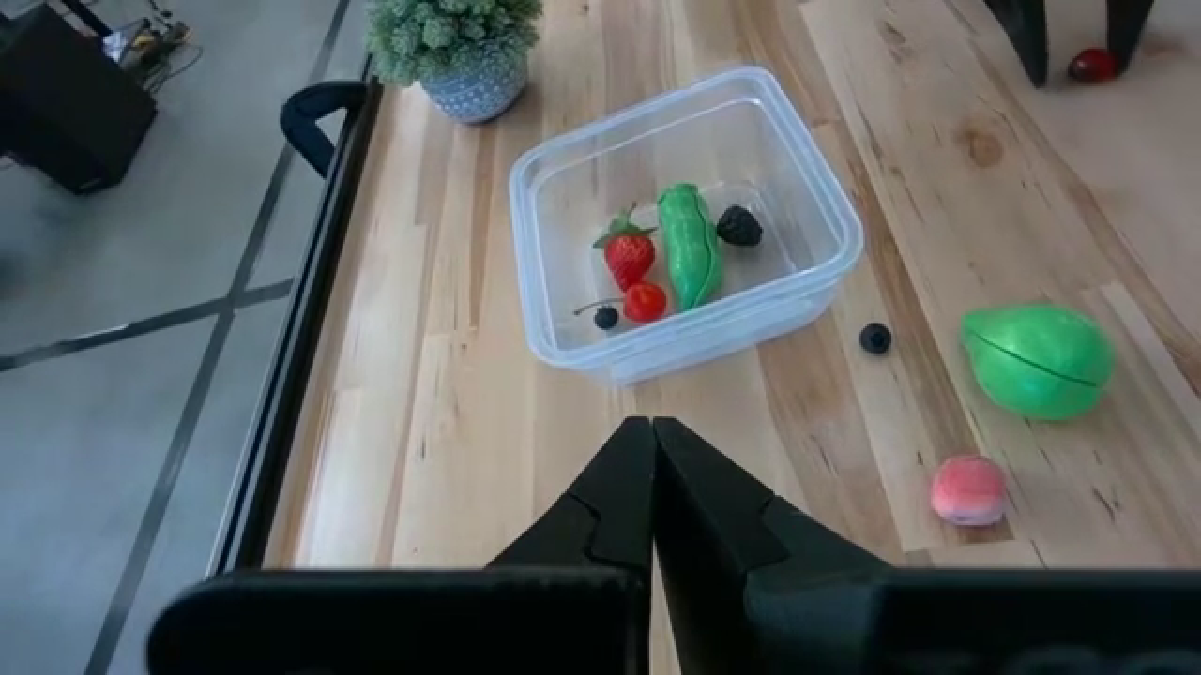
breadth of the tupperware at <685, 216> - 16.7 centimetres
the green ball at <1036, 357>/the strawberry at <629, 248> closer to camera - The green ball
